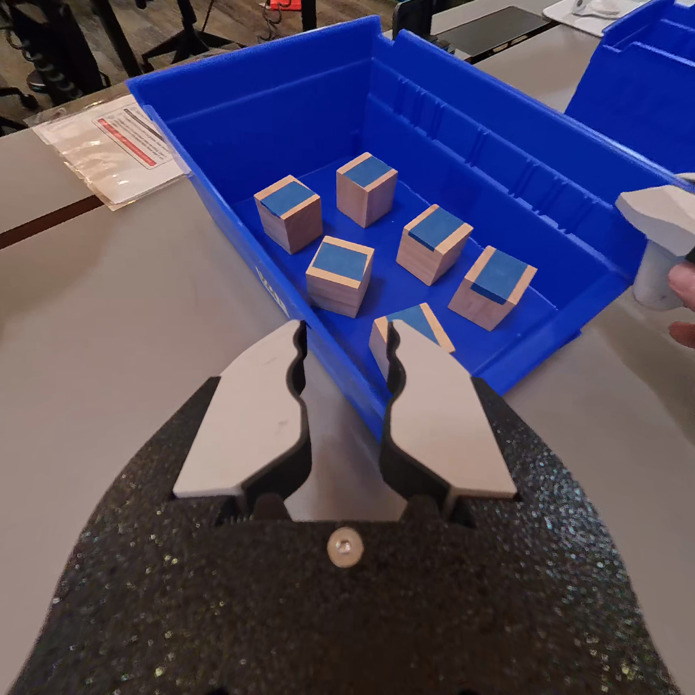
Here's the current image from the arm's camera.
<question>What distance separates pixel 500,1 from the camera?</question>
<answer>I'd estimate 0.617 metres.</answer>
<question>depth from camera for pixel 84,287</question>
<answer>0.243 metres or so.</answer>
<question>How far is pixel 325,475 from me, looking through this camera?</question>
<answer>It's about 0.185 metres away.</answer>
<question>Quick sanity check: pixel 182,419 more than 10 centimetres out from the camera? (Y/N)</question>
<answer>N</answer>
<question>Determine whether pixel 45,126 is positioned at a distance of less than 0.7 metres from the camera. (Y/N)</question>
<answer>Y</answer>
